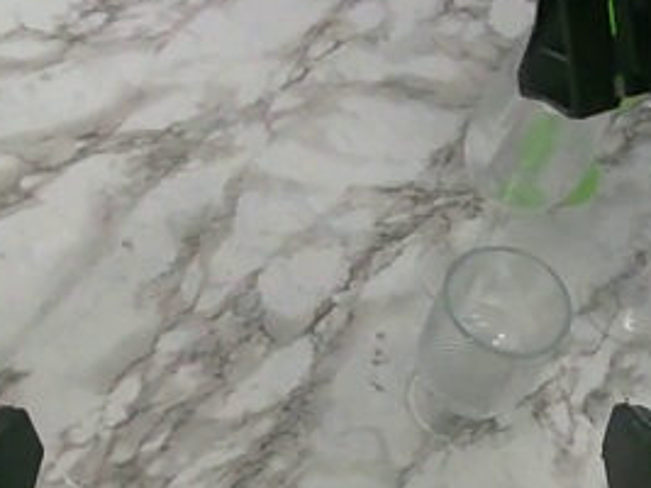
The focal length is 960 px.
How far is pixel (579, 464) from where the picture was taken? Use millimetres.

Roughly 558 millimetres from the viewpoint.

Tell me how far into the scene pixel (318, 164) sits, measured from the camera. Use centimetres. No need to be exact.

Estimated at 66 centimetres.

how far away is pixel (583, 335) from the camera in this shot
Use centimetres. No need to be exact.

62 centimetres.

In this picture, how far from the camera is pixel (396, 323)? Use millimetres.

I'd estimate 598 millimetres.

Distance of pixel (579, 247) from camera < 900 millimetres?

Yes.

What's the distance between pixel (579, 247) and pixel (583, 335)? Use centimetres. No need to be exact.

Roughly 7 centimetres in a straight line.

